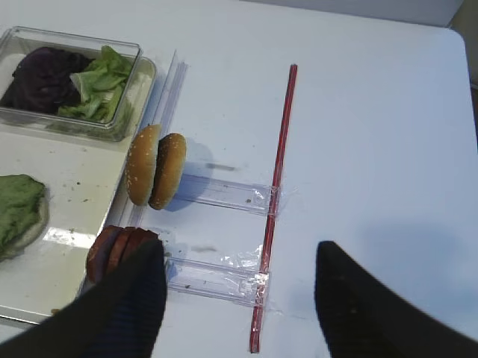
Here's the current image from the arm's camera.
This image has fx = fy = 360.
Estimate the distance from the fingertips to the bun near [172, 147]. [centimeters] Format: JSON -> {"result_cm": 30.2}
